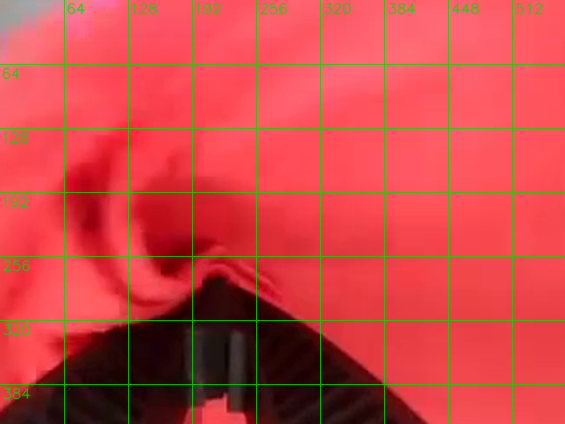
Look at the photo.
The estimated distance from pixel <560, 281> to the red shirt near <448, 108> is 39 mm.
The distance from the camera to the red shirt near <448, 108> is 118 mm.
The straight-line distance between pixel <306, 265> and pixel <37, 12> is 58 mm.
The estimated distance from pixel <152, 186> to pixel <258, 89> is 23 mm.
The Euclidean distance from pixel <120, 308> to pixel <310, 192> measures 37 mm.
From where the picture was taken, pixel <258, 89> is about 115 mm away.
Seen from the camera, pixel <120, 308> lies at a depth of 128 mm.
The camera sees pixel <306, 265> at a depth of 132 mm.
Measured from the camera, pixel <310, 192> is 123 mm away.
